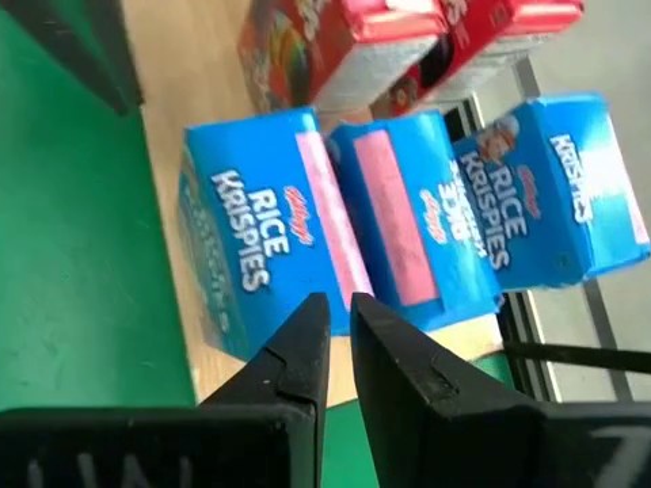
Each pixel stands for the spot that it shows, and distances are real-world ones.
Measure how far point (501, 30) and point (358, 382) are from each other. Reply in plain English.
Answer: ~16.5 centimeters
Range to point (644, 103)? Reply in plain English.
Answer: Maybe 177.8 centimeters.
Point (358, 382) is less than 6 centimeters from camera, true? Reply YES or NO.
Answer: NO
